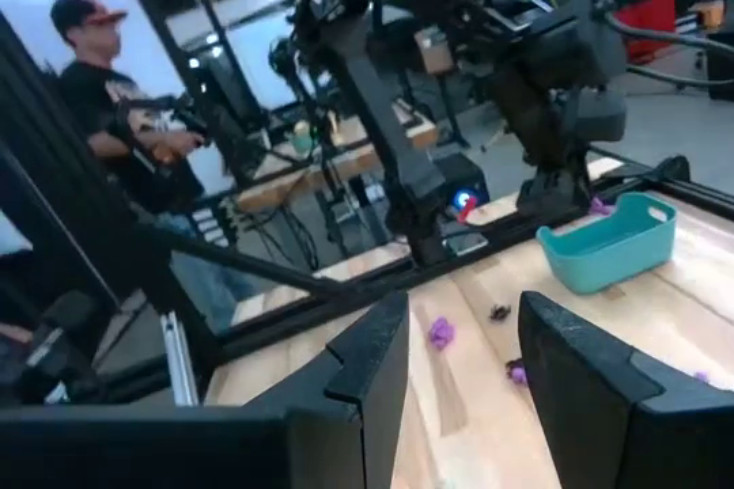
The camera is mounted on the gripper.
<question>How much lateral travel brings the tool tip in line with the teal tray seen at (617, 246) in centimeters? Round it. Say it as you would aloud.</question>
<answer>right twenty centimetres</answer>
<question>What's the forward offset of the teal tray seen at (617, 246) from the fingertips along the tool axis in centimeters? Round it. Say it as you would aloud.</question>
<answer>thirty-seven centimetres</answer>
